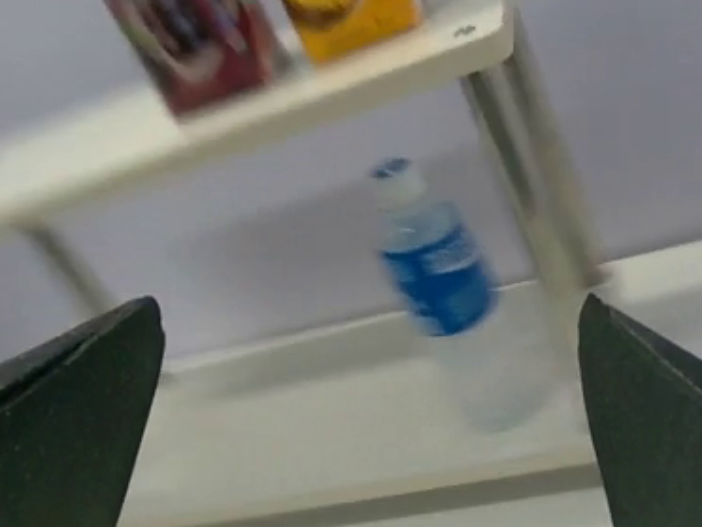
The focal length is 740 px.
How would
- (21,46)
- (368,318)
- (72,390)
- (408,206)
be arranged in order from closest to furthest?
(72,390)
(408,206)
(368,318)
(21,46)

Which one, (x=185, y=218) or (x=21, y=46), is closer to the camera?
(x=21, y=46)

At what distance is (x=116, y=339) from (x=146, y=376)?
1.8 cm

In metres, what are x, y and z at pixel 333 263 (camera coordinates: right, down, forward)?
(-0.019, -0.001, 0.812)

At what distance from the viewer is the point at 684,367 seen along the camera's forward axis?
0.335ft

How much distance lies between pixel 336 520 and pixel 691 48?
48.7 centimetres

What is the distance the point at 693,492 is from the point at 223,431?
56.4 cm

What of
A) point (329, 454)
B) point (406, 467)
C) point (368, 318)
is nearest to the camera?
point (406, 467)

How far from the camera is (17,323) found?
958mm

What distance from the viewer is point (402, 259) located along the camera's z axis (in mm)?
464

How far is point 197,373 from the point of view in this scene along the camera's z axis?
70.8 cm

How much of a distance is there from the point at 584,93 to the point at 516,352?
10.21 inches

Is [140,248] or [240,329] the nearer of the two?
[240,329]

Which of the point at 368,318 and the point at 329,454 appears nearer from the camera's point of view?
the point at 329,454

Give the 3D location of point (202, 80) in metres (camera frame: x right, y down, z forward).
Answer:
(-0.086, -0.106, 0.431)

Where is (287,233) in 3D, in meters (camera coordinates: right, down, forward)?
(-0.067, -0.033, 0.798)

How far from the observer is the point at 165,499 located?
1.918ft

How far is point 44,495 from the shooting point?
0.106 meters

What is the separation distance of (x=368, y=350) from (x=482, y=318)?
0.164 meters

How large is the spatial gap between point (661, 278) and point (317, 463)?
1.137ft

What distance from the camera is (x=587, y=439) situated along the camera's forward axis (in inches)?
18.49

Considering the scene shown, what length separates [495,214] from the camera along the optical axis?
0.740 metres

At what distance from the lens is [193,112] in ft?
1.457
